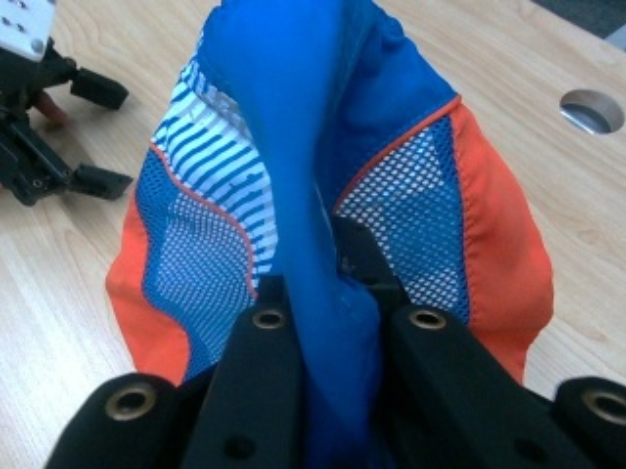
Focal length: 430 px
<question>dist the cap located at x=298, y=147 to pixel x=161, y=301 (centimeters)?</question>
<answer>Roughly 8.7 centimeters.</answer>
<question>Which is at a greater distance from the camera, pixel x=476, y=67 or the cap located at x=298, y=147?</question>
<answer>I think pixel x=476, y=67.</answer>
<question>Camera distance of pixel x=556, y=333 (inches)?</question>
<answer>The depth is 11.0 inches.</answer>
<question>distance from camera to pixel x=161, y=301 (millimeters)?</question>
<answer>Pixel x=161, y=301 sits about 140 millimeters away.</answer>
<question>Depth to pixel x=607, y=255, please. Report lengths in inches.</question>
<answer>The depth is 12.1 inches.</answer>
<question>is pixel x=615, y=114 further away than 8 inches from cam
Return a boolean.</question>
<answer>True</answer>
